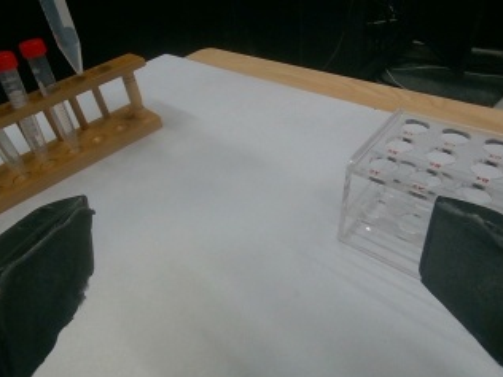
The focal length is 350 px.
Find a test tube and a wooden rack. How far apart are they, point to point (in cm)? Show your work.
Test tube: at (32, 46), depth ≈ 31.4 cm
Wooden rack: at (123, 124), depth ≈ 41.8 cm
Gap across the image ≈ 7.5 cm
Depth gap = 41.8 - 31.4 = 10.4 cm
Straight-line distance = √(gap across the image² + depth gap²) = √(7.5² + 10.4²) = 12.8 cm
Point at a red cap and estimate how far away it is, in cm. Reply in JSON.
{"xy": [2, 59], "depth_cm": 29.4}
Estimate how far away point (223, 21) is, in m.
1.533
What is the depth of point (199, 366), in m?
0.204
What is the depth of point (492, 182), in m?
0.187
